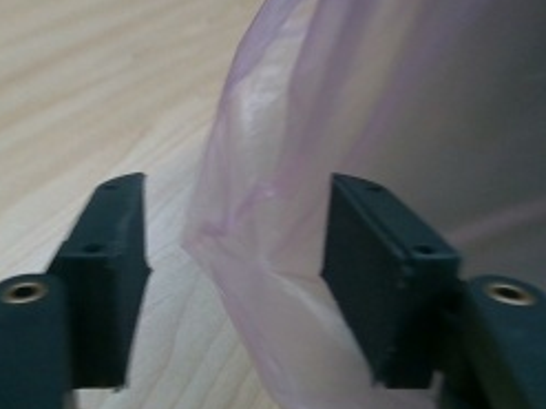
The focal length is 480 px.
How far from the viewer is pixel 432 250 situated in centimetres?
8.4

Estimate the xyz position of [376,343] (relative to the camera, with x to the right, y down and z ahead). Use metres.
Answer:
(0.018, 0.025, 0.090)

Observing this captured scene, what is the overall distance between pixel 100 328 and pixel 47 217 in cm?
18.1

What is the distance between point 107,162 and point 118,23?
151mm

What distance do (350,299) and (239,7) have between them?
352mm

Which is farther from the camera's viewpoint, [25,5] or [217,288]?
[25,5]

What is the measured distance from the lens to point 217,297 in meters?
0.225

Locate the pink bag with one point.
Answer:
(441, 109)

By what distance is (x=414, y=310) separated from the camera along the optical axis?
0.272 ft

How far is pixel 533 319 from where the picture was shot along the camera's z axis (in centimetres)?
7.4

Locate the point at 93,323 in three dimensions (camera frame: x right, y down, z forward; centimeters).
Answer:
(-3.0, 2.0, 7.7)

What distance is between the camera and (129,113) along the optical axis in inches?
11.62

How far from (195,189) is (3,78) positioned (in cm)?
16.1

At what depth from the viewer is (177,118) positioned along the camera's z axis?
0.984 feet

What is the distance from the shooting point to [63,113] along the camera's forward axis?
28.5 cm

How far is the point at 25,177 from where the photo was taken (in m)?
0.248

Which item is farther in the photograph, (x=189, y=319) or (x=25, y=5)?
(x=25, y=5)

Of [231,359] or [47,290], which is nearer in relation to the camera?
[47,290]
